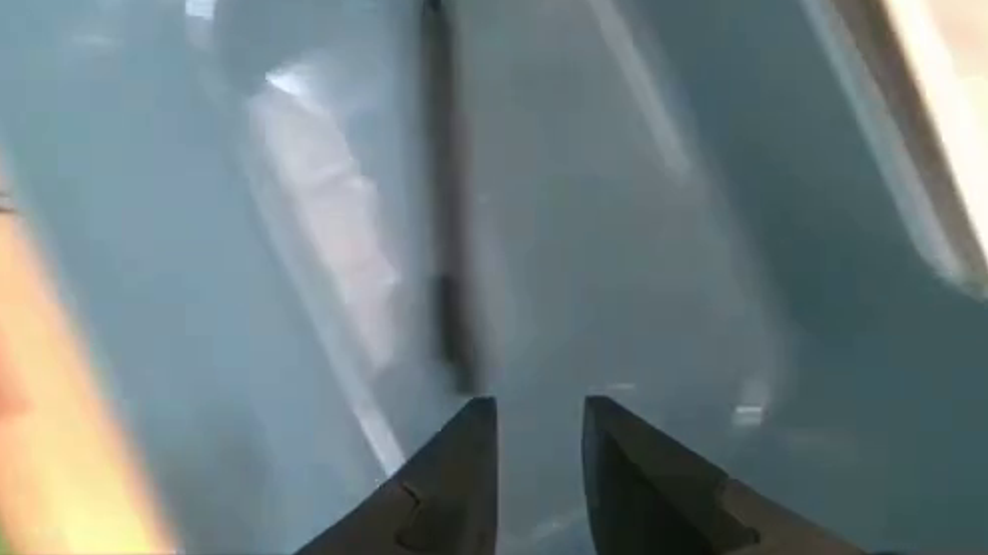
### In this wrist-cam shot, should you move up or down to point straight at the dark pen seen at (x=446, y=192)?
Up from the camera's view.

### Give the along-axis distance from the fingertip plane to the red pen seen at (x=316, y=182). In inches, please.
There isn't a red pen in this view.

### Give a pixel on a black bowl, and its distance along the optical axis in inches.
I don't see any black bowl in this image.

